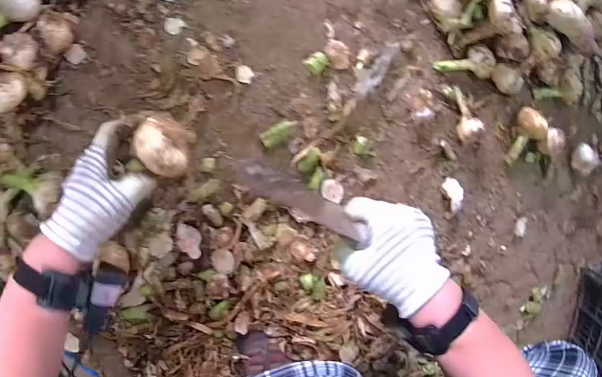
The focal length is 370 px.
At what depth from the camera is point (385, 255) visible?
0.309 metres

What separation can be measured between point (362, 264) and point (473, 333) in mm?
128

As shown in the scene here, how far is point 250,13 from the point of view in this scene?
16.52 inches

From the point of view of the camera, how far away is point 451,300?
302mm

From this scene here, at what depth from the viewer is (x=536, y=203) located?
54.5cm

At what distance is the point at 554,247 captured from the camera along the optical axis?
22.16 inches

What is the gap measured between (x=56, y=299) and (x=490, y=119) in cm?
58.1

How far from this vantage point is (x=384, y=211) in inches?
12.61

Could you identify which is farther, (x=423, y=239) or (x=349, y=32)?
(x=349, y=32)

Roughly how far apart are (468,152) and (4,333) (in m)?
0.583

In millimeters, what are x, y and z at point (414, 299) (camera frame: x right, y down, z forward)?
(102, 96, 301)

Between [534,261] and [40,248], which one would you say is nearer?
[40,248]

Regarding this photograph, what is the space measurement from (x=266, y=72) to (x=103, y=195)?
254 mm

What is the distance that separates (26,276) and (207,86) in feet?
0.977

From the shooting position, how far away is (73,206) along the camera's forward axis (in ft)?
0.890

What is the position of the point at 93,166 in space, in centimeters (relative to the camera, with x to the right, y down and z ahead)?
(-17.8, -1.6, 28.3)

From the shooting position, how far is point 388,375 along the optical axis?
52.0 centimetres

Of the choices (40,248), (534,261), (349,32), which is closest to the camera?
(40,248)

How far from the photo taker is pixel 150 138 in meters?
0.295

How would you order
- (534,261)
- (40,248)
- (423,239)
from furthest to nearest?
(534,261)
(423,239)
(40,248)

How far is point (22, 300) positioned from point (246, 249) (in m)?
0.285

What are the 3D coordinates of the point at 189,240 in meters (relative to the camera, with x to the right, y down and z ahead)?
(-0.143, 0.069, 0.464)
